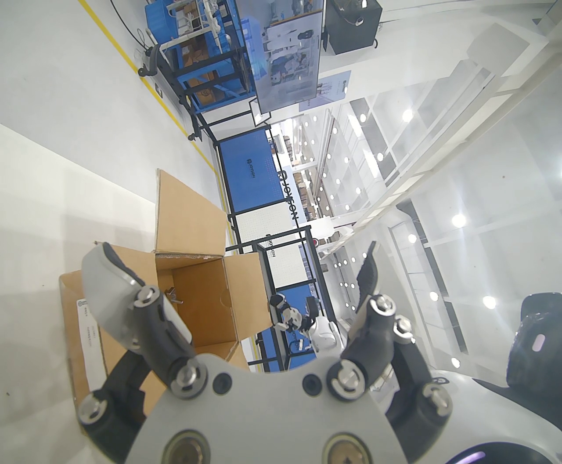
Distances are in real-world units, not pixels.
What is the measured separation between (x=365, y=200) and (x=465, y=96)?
2801mm

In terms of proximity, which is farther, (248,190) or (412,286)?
(412,286)

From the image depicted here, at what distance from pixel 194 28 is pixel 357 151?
4279mm

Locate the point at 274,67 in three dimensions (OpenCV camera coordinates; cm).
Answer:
(6.7, -178.7, 217.0)

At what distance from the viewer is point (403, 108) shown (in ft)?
13.72

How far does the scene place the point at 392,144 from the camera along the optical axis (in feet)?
14.98

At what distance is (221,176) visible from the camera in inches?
145.68

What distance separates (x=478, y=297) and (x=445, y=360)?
161.9 centimetres

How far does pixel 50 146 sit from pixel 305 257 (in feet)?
9.97

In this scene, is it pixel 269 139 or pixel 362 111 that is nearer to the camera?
pixel 269 139

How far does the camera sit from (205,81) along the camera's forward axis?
2.59 meters

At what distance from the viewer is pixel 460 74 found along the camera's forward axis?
3272mm

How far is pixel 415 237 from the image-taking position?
196.54 inches

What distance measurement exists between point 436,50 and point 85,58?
4.36 meters

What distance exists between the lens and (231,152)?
374.8 centimetres

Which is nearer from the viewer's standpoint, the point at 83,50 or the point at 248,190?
the point at 83,50

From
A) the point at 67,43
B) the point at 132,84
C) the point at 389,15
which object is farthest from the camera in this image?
the point at 389,15

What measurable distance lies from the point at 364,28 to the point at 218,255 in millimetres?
3611

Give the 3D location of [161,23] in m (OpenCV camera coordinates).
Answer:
(-1.173, -2.320, 2.121)

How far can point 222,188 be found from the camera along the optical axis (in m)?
3.66

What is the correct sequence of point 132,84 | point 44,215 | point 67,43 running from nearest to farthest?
point 44,215, point 67,43, point 132,84

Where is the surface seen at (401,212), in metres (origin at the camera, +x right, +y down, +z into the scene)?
(3.375, -0.601, 5.263)

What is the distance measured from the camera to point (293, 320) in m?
0.72
